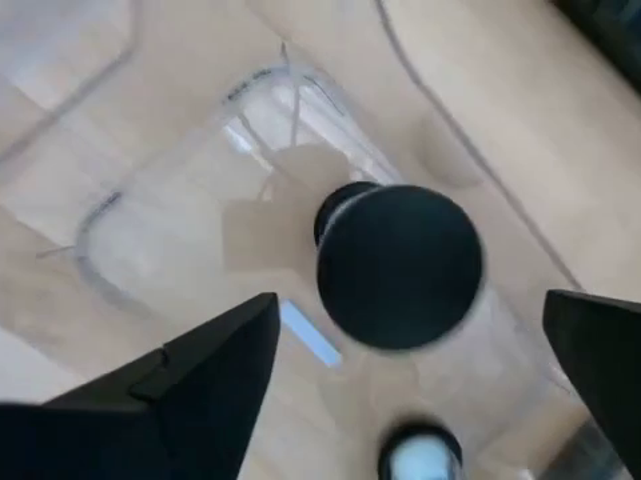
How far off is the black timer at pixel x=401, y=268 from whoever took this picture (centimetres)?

11.7

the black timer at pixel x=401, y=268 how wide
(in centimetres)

4.5

